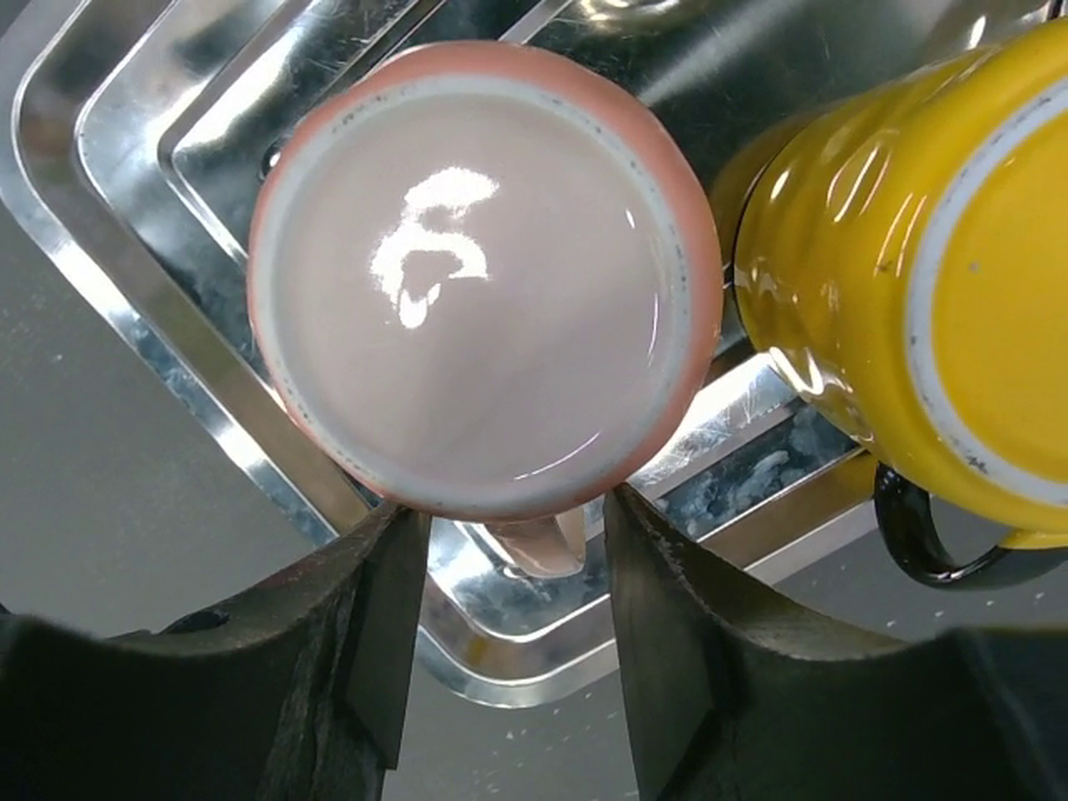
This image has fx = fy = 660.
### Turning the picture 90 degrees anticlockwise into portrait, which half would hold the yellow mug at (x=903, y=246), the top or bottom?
Top

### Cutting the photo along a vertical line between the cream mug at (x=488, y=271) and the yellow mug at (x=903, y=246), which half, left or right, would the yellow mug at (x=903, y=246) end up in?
Right

